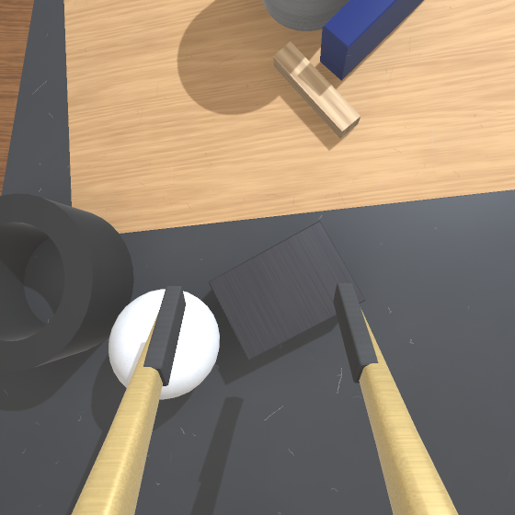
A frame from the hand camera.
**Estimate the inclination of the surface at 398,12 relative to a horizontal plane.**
90°

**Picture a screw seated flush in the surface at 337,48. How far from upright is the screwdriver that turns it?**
90°

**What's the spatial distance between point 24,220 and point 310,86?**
8.3 inches

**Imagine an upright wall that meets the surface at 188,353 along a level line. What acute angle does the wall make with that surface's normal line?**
47°

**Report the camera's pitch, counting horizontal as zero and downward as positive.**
81°

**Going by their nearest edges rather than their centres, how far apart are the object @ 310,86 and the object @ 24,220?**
6.8 inches

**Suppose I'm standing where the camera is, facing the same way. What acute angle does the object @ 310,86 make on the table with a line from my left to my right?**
51°

